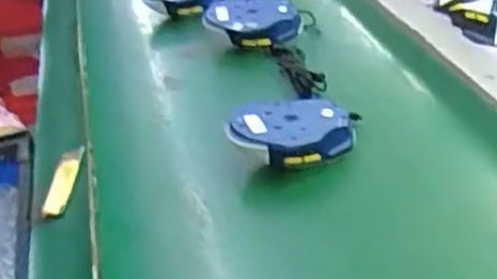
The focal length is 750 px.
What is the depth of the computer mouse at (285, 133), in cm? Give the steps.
Edge pixels: (225, 133), (361, 118)
Real span ~ 12.6 cm
Span in the image = sqrt((361 - 225)**2 + (133 - 118)**2) = 137 px
Distance = focal length * real span / span in the image = 750 * 12.6 / 137 = 69.0 cm
